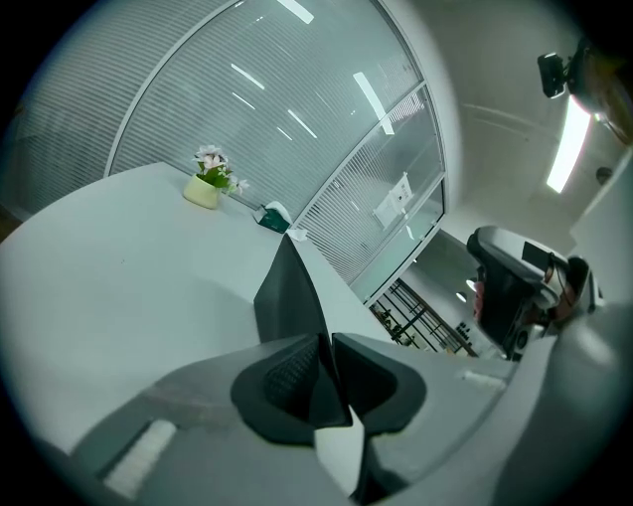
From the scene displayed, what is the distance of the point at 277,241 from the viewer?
1.994 feet

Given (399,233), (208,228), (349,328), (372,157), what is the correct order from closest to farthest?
(208,228)
(349,328)
(372,157)
(399,233)

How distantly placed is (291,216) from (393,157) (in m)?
0.860

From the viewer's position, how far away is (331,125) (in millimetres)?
665

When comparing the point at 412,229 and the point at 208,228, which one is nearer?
the point at 208,228

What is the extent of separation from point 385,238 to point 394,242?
0.767ft

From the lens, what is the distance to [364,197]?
1.040 metres

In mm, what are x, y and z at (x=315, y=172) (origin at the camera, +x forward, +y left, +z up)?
(796, 7, 458)

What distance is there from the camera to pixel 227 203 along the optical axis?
577 mm

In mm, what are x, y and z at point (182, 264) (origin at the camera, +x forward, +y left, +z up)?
(204, 225, -18)

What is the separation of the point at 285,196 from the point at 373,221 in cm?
78.7

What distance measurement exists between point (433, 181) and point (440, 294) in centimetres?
414.2

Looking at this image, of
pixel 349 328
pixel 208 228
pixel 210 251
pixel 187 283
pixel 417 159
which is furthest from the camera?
pixel 417 159

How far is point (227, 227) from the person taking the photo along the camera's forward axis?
416 mm

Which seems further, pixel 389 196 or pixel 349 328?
pixel 389 196

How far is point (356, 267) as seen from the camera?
1542 mm

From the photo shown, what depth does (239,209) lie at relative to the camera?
2.047 ft

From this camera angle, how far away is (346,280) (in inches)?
63.23

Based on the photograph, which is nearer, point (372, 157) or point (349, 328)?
point (349, 328)

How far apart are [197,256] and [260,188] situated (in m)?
0.591

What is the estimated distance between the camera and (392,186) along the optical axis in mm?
1091

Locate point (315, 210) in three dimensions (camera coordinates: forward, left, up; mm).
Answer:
(936, 7, 273)

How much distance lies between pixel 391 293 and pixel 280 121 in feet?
9.707
